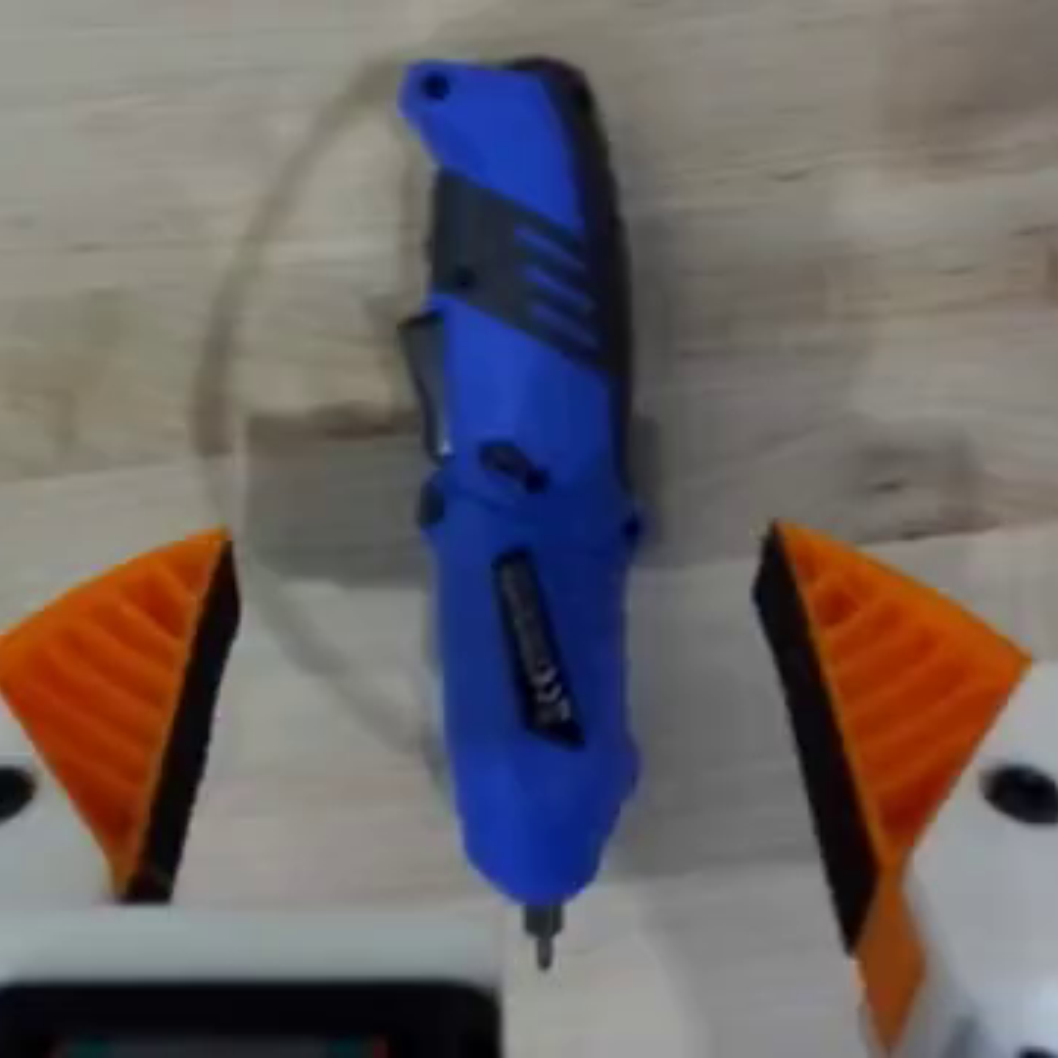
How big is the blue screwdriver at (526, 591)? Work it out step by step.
Physical span ~ 23.1 cm
Edge pixels: (504, 65), (543, 969)
Span in pixels = sqrt((543 - 504)**2 + (969 - 65)**2) = 905 px
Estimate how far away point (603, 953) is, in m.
0.32
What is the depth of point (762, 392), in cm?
28.2
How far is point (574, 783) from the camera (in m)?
0.26
